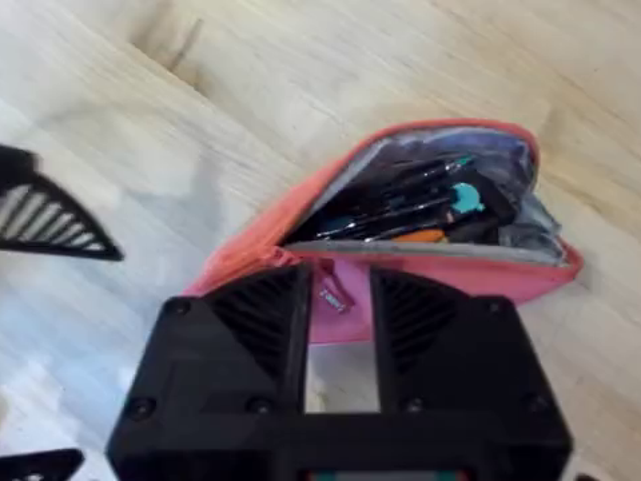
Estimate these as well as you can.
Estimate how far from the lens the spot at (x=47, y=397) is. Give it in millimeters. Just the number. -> 362
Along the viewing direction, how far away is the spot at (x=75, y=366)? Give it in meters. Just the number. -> 0.360
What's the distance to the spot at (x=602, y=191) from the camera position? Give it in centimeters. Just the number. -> 32.5
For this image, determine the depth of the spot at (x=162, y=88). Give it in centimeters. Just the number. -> 36.2
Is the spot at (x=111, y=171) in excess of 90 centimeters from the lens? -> no
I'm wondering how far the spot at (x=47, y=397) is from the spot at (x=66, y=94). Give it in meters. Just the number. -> 0.225
